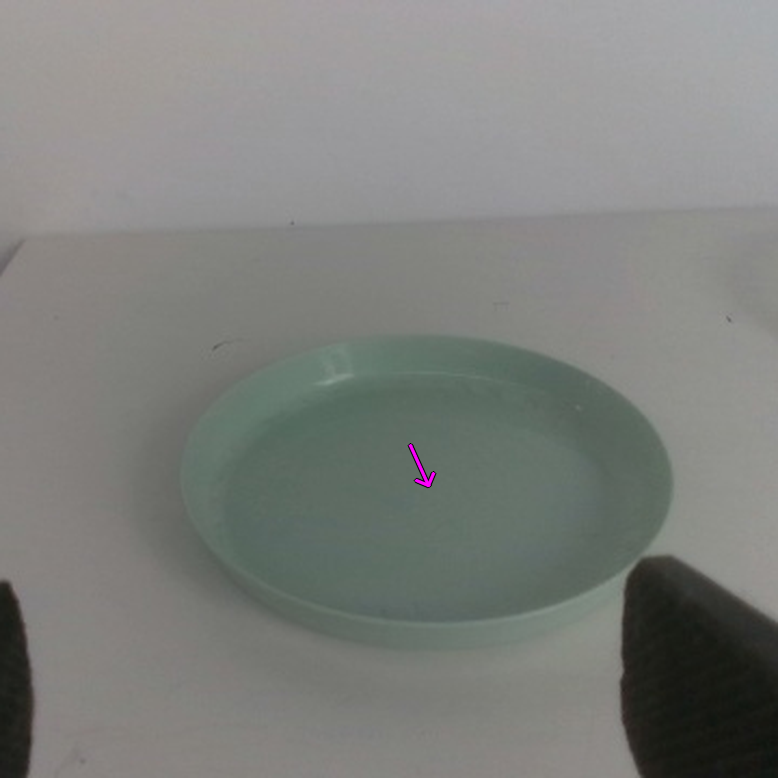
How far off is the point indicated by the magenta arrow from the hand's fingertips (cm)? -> The point indicated by the magenta arrow is 28.5 centimeters away.
